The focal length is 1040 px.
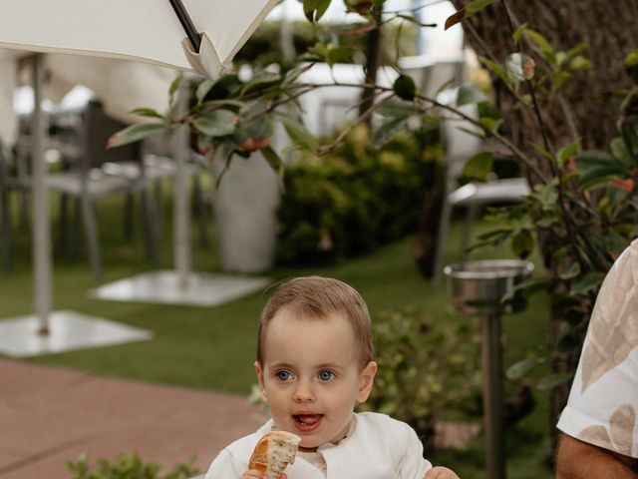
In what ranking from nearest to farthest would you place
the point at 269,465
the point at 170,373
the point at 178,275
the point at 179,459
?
the point at 269,465, the point at 179,459, the point at 170,373, the point at 178,275

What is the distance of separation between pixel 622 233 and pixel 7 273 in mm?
6148

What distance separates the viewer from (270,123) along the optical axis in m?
2.34

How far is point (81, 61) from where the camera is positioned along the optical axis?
18.1ft

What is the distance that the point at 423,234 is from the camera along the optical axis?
7.07 m

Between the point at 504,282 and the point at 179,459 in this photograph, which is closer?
the point at 504,282

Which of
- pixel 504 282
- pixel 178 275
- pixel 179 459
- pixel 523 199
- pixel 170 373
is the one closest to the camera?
pixel 523 199

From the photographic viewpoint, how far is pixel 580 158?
2.36 m

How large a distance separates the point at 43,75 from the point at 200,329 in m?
1.87

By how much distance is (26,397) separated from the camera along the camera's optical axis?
464cm

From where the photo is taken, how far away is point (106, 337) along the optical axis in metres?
5.68

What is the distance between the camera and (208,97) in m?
2.40

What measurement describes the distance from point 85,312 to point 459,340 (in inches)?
122

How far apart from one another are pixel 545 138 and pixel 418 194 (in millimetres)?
6876

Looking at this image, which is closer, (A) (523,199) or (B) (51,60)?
(A) (523,199)

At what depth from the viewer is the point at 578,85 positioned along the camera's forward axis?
2.83m

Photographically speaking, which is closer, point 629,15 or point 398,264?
point 629,15

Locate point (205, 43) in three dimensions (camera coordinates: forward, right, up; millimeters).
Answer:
(1571, -170, 295)

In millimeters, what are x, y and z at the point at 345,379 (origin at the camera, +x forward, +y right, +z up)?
(1653, 42, -222)

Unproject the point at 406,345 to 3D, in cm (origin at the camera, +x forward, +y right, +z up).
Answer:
(372, 31, -38)

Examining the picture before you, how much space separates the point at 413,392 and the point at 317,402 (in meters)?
2.08

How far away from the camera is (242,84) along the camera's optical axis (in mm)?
2381

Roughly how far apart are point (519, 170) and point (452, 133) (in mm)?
3737
